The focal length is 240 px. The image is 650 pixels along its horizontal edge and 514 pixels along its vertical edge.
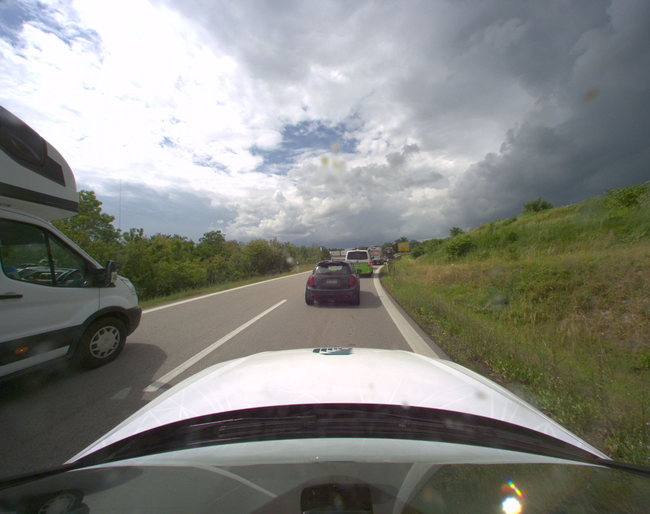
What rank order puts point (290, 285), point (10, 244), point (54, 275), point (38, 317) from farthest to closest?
1. point (290, 285)
2. point (54, 275)
3. point (38, 317)
4. point (10, 244)

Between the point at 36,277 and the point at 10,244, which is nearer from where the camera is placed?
the point at 10,244

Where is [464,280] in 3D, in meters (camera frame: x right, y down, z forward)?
(6.37, 1.16, 11.47)

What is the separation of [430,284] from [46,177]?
537 inches

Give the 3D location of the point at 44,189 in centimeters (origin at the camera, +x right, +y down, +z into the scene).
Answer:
(-335, -77, 286)

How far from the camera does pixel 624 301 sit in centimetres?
532

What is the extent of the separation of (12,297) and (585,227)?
21.1 metres

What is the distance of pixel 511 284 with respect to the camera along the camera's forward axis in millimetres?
7422

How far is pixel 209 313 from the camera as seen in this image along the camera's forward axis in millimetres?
6856

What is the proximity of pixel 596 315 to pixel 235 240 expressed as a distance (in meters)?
81.7

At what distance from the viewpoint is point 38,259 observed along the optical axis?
288cm

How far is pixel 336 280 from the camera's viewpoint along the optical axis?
7.40 m

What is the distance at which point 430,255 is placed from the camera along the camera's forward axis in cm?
3392

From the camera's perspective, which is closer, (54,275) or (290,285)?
(54,275)

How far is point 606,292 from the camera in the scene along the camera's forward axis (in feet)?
18.8

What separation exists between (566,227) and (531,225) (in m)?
7.78

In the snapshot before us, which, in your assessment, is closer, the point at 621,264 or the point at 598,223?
the point at 621,264

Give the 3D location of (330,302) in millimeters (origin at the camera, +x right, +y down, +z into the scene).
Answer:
(37, 1530, 8000)

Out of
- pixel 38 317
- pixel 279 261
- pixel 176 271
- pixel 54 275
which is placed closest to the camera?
pixel 38 317

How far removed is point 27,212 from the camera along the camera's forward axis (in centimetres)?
273

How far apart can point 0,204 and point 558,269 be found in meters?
11.7

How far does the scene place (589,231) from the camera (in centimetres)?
1339

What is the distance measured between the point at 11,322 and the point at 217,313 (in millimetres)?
4407
